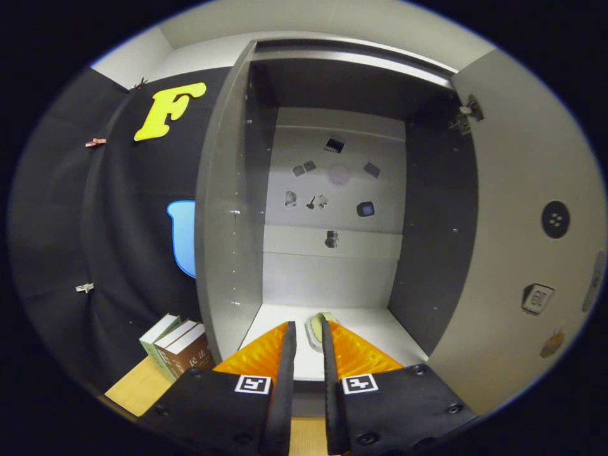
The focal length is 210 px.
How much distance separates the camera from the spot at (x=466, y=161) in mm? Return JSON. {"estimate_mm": 242}
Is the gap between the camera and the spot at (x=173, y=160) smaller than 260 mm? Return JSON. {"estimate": false}
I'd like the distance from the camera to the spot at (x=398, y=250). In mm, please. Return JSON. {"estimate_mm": 509}
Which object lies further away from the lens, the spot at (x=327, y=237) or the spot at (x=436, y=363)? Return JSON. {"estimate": "spot at (x=327, y=237)"}
